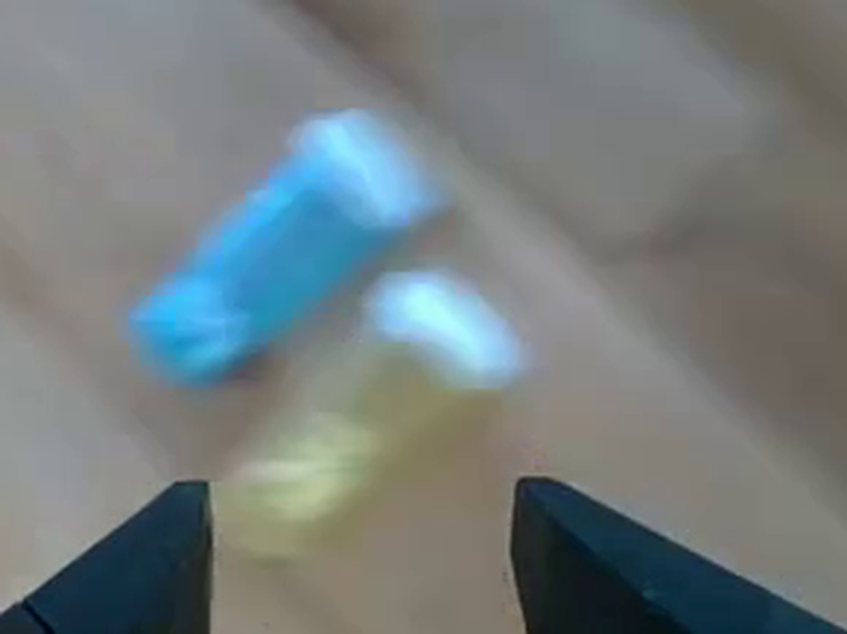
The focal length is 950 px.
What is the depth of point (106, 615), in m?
0.072
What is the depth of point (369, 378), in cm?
20.5
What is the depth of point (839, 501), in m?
0.168
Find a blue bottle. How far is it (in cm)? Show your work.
Position in the image: (343, 197)
Edges: (141, 353), (399, 143)
Size in the image = √((399 − 141)² + (353 − 143)²) = 333 px
True size ≈ 7.1 cm
Distance from the camera = focal length × true size ÷ size in the image = 950 × 7.1 ÷ 333 = 20.3 cm
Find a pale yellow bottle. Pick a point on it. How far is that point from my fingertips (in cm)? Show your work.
Where the fingertips would meet: at (379, 514), depth ≈ 10.9 cm
Pale yellow bottle: at (433, 357), depth ≈ 18.0 cm
Forward = object depth − fingertip depth = 18.0 − 10.9 = 7.1 cm
Right of the fingertips ≈ 1.7 cm
Down from the fingertips ≈ -1.8 cm
Straight-line distance = √(forward² + right² + down²) = √(7.1² + 1.7² + (-1.8)²) = 7.5 cm
